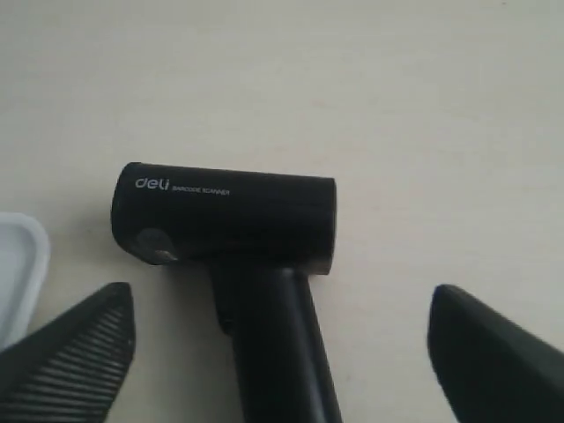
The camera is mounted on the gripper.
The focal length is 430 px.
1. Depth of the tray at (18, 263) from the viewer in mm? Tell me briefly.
245 mm.
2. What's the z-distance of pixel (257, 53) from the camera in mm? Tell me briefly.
Estimated at 312 mm.
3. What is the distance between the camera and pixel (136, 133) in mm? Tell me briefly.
Depth: 286 mm.
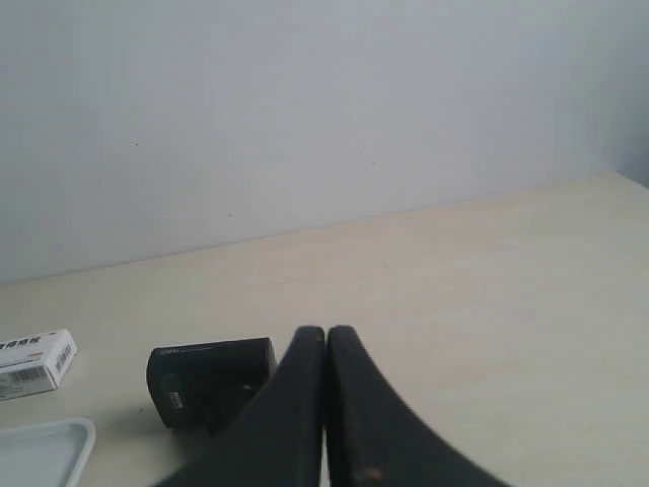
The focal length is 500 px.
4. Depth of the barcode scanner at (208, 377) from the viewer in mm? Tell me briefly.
375 mm.
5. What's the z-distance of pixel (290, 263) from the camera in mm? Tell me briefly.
Estimated at 635 mm.
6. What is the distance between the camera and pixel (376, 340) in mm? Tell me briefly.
Depth: 467 mm.
